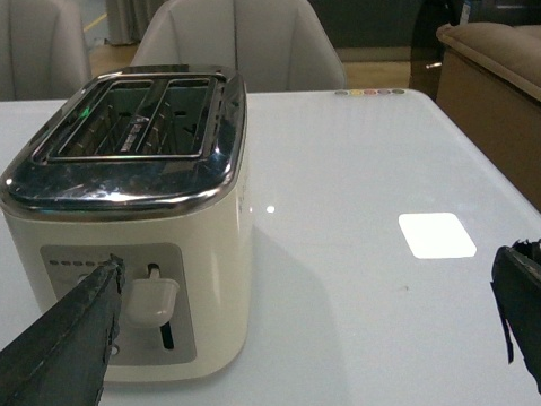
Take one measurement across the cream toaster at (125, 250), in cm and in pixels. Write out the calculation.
Actual size ≈ 27.3 cm
Edges: (119, 69), (130, 381)
Size in pixels = √((130 - 119)² + (381 - 69)²) = 312 px
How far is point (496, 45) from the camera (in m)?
1.378
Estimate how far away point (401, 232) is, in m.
0.514
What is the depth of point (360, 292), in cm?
43.9
